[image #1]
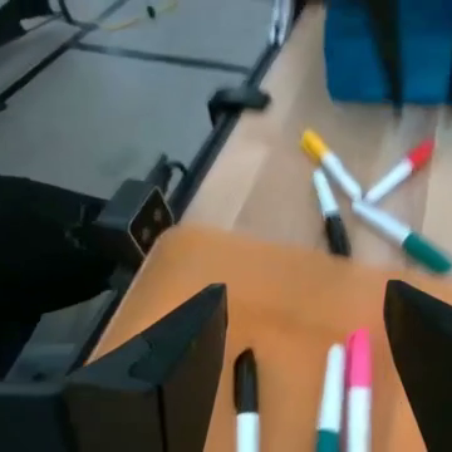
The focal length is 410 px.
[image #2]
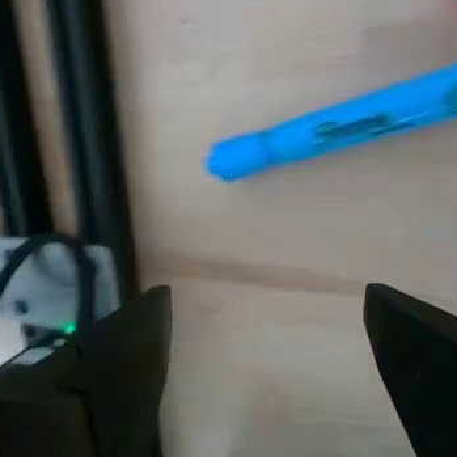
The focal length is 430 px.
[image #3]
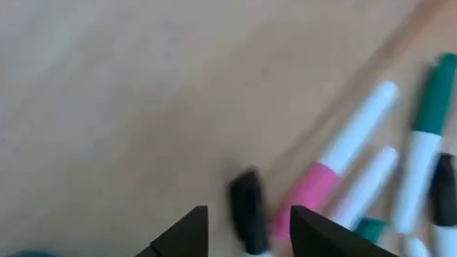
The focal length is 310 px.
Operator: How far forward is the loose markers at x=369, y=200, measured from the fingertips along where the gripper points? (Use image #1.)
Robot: ~216 millimeters
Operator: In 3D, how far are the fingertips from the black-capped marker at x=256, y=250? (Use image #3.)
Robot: ~33 millimeters
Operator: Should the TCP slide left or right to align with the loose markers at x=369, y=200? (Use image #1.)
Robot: right
